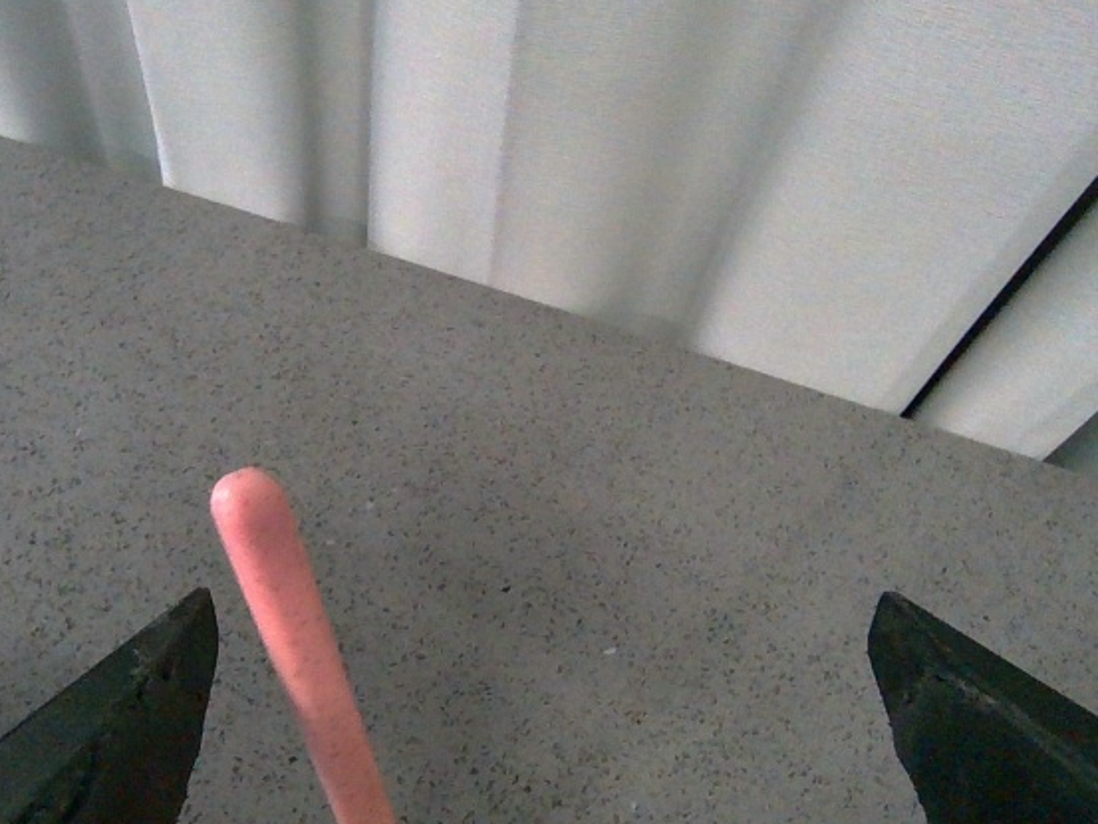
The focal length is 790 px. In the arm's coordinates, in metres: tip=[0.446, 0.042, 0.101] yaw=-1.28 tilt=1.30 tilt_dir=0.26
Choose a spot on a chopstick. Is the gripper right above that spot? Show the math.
Chopstick: pixel (306, 686)
Going straight down, the gripper lands: below the image
Error right in the image: about -0.027 m
Error up in the image: about -0.010 m (measured in the arm's xy plane; from this camera angle, the point appears above the landing spot)
Image right, in the arm's axes = (cos(yaw), sin(yaw)) = (cos(-1.28), sin(-1.28)) = (0.287, -0.958)
Image up, in the arm's axes = (-sin(yaw), cos(yaw)) = (0.958, 0.287)
Move = error right * image right + error up * image up = -0.027 * (0.287, -0.958) + (-0.010) * (0.958, 0.287) = (-0.017, 0.023) m
New position = tip + move = (0.446, 0.042) + (-0.017, 0.023) = (0.429, 0.065) m
Distance to move = sqrt((-0.017)^2 + 0.023^2) = 0.029 m
Lined up (within 0.02 m)? 0.029 >= 0.02, so no
